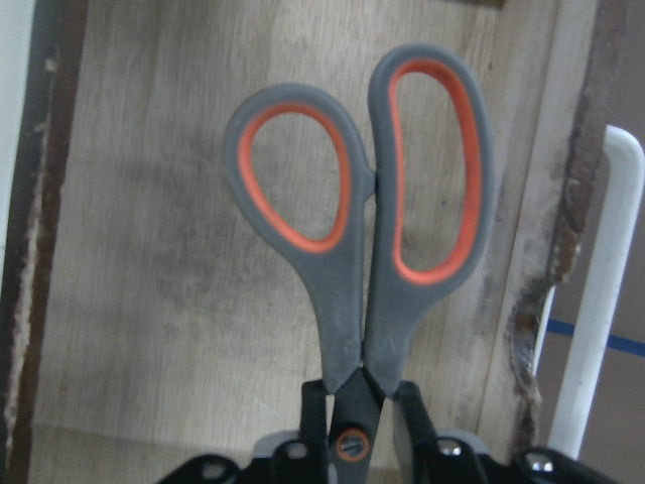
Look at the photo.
The spot at 135,359 sits 23.0 centimetres from the camera.
Relative to the camera, the spot at 432,344 sits at a depth of 23.1 centimetres.
Of the pair the spot at 66,290 and the spot at 370,414, the one farther out is the spot at 66,290.
Between the spot at 500,136 and the spot at 375,334, the one more in the foreground is the spot at 375,334.
The straight-line distance between the spot at 591,318 and the spot at 66,290 is 23.8 centimetres.
